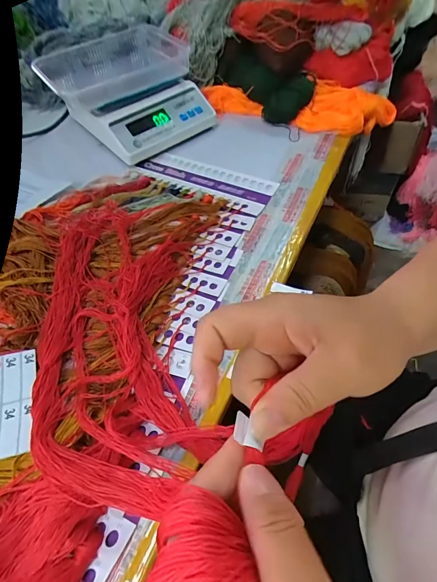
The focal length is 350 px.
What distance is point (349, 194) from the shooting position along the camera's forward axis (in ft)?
3.98

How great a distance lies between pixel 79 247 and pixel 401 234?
117.0 centimetres

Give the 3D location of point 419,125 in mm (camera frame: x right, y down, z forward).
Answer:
(578, -475, 995)

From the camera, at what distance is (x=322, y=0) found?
1.937 feet

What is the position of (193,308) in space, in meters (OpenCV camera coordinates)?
(-0.030, 0.021, 0.414)

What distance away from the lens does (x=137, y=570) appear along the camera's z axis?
0.28m

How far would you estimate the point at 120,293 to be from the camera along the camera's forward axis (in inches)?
15.28

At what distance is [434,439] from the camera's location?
0.996ft

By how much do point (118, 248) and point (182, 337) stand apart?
0.470ft

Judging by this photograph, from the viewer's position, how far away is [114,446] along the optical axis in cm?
29.7

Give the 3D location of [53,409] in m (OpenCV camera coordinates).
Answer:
(-0.154, 0.110, 0.322)

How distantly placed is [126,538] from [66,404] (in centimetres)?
12.7

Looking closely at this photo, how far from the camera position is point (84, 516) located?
0.920ft

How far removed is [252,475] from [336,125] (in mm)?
597

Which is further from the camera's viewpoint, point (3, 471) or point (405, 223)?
point (405, 223)

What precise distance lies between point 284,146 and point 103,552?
0.59 m

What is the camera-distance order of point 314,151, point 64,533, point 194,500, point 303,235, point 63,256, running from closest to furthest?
1. point 194,500
2. point 64,533
3. point 63,256
4. point 303,235
5. point 314,151

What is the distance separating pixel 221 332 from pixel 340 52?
2.100 feet

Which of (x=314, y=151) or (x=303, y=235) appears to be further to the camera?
(x=314, y=151)

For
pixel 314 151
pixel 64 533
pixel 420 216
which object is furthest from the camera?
pixel 420 216

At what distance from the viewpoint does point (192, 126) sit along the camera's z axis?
1.987ft

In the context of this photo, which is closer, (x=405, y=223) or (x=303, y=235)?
(x=303, y=235)

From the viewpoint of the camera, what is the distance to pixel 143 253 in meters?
0.44
